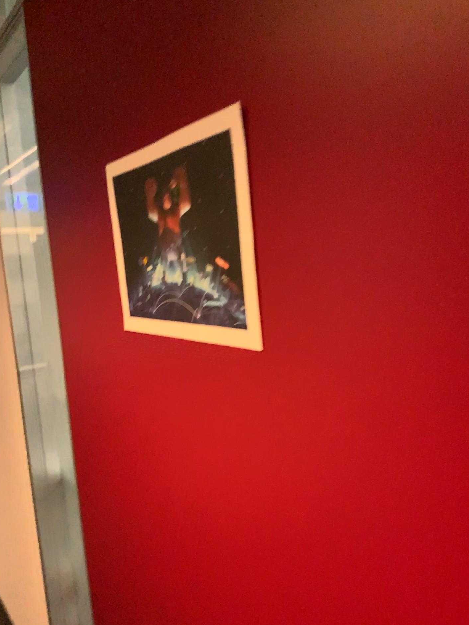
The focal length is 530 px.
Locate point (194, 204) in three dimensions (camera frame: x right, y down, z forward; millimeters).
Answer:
(-52, -140, 684)

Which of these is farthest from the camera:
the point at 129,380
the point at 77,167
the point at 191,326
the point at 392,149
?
the point at 77,167

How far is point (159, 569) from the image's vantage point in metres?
0.94

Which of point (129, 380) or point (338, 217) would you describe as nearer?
point (338, 217)

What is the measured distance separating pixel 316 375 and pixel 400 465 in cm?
12

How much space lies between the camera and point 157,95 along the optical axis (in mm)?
731

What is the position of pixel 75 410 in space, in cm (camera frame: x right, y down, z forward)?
(-36, 22, 119)

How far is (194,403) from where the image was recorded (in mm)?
762

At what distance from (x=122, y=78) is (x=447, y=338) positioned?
65 cm

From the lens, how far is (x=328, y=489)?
1.83 ft

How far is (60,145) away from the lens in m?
1.08

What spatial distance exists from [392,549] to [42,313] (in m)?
1.34

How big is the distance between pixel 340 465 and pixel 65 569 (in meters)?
1.54

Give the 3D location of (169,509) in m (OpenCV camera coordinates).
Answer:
(-0.11, 0.33, 0.88)

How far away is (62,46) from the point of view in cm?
99

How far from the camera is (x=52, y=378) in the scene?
5.37 ft

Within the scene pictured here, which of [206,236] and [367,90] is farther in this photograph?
[206,236]

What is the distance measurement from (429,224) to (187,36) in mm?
426

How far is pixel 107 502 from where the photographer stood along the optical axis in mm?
1109

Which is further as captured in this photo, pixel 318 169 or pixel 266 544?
pixel 266 544

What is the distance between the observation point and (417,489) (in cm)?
46

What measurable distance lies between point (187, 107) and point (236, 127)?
0.38 feet

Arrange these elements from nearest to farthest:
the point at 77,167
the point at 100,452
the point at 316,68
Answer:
1. the point at 316,68
2. the point at 77,167
3. the point at 100,452
